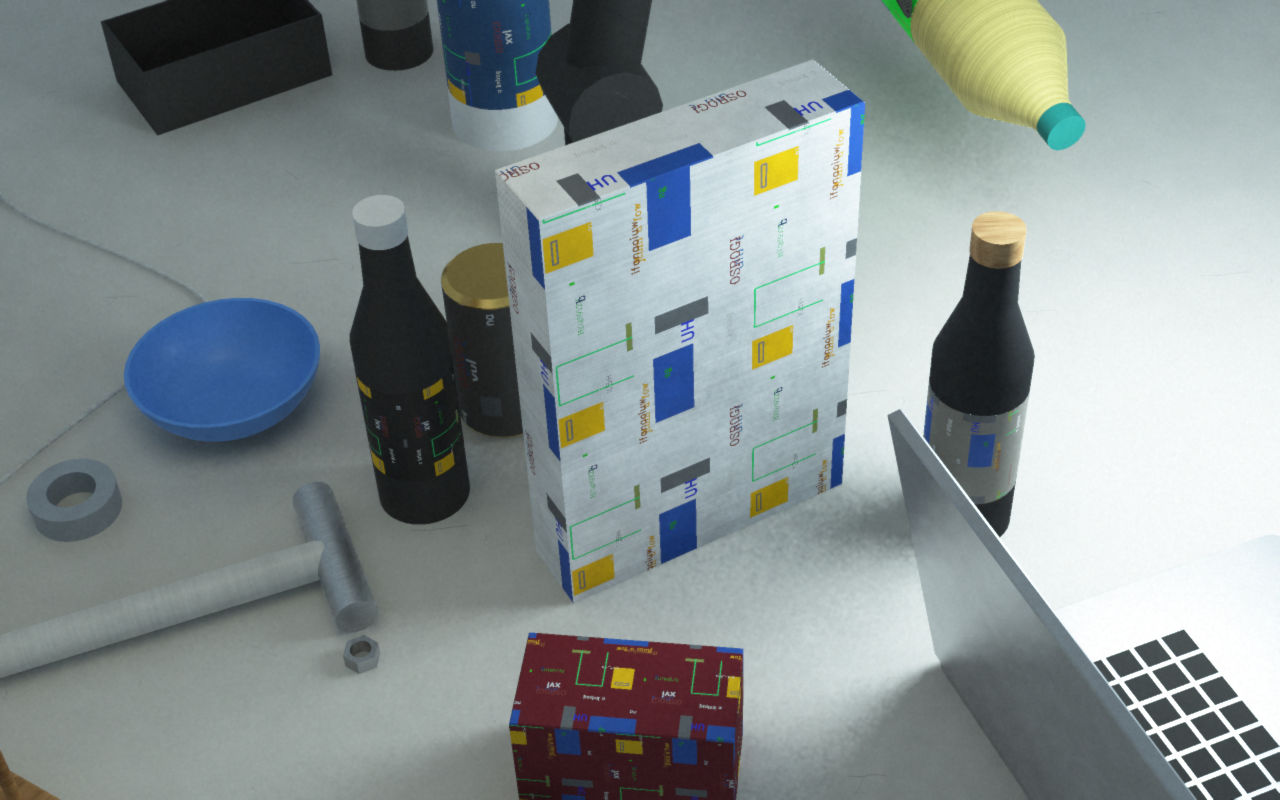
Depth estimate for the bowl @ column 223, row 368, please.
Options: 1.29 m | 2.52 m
1.29 m
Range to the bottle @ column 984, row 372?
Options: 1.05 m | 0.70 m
1.05 m
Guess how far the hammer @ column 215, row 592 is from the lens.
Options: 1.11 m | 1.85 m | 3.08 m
1.11 m
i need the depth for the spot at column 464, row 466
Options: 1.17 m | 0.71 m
1.17 m
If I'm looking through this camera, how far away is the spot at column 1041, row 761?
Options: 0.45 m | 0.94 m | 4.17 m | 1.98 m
0.94 m
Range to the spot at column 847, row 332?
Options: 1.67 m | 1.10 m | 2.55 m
1.10 m
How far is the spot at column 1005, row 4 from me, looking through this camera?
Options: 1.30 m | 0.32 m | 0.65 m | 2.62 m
1.30 m
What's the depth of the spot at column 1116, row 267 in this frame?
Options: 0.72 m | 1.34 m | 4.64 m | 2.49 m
1.34 m
